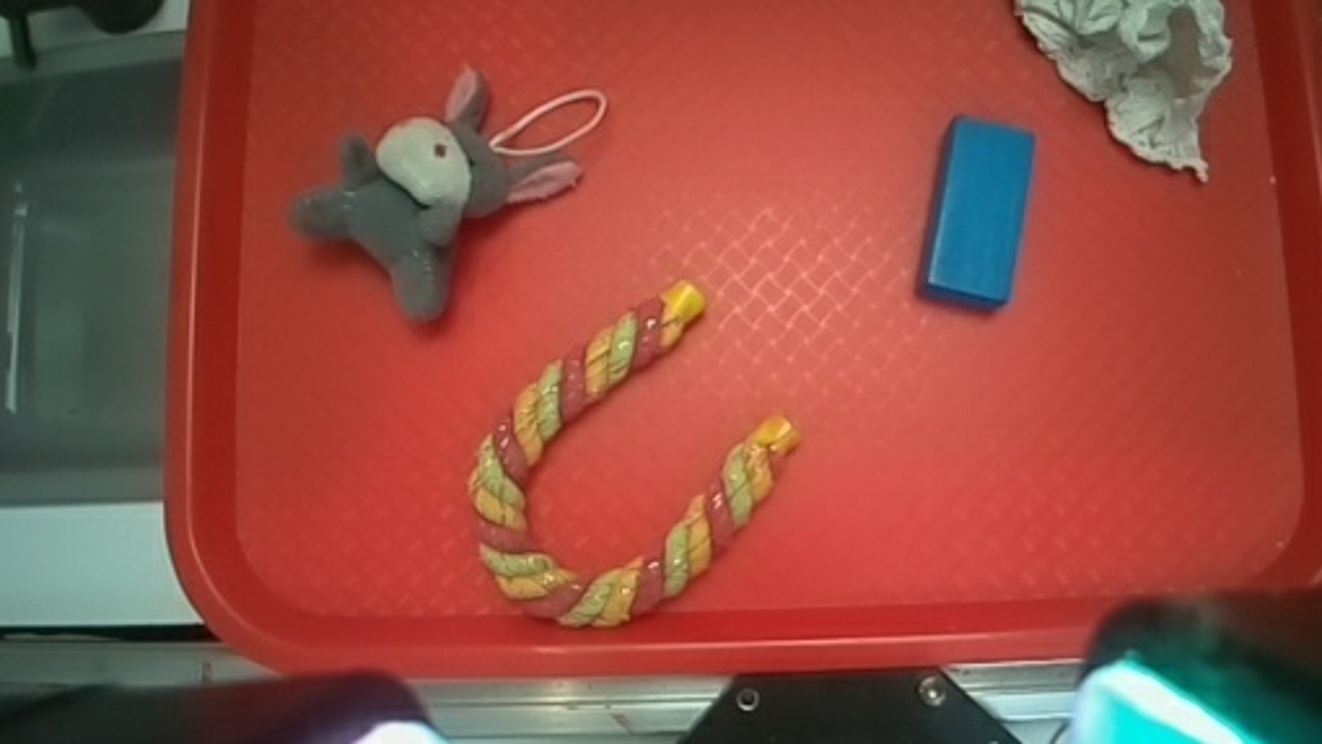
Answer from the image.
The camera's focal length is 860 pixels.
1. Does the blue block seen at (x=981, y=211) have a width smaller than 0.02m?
No.
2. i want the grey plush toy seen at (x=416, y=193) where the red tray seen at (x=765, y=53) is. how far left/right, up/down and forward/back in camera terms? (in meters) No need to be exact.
0.10 to the right, 0.06 up and 0.04 forward
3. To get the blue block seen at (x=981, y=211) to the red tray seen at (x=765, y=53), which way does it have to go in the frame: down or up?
up
